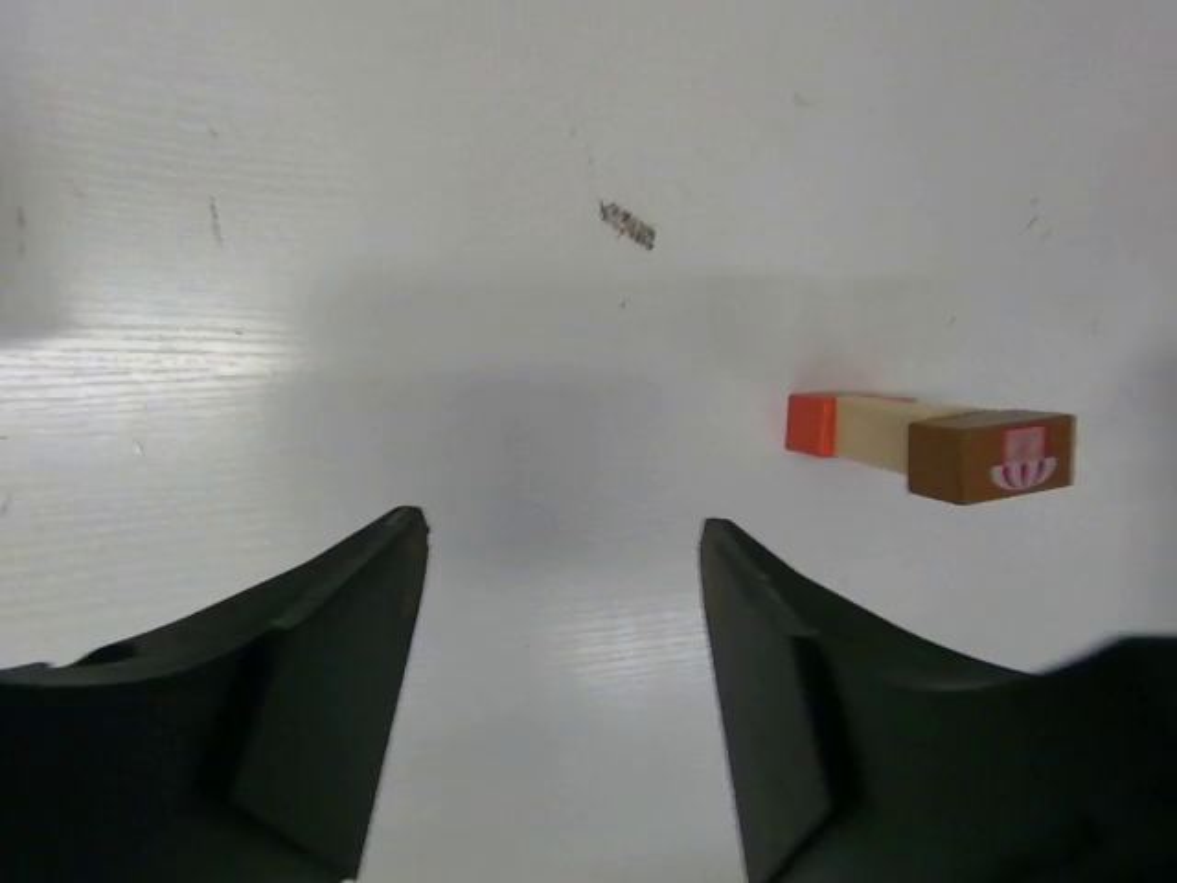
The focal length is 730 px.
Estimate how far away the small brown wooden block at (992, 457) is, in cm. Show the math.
Real size ≈ 6.3 cm
Endpoints: (909, 457), (1073, 457)
Apparent size = 1073 − 909 = 164 px
Depth = focal length × real size ÷ apparent size = 730 × 6.3 ÷ 164 = 28.0 cm
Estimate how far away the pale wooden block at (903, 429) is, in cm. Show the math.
Real size ≈ 3.1 cm
Endpoints: (899, 471), (906, 402)
Apparent size = √((906 − 899)² + (471 − 402)²) = 69 px
Depth = focal length × real size ÷ apparent size = 730 × 3.1 ÷ 69 = 32.8 cm
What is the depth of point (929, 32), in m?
0.382
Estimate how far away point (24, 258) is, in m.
0.260
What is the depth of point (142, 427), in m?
0.279
